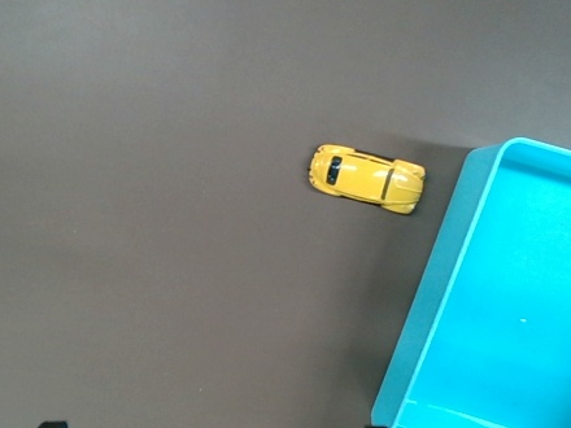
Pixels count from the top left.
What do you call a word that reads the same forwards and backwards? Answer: A palindrome
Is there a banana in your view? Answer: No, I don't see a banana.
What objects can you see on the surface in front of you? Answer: A toy car and a bin
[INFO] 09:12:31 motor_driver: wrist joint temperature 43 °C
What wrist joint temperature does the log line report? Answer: The log reports a wrist joint temperature of 43 °C.
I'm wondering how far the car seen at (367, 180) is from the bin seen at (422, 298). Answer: Approximately 12.1 cm.
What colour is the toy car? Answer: The toy car is yellow.
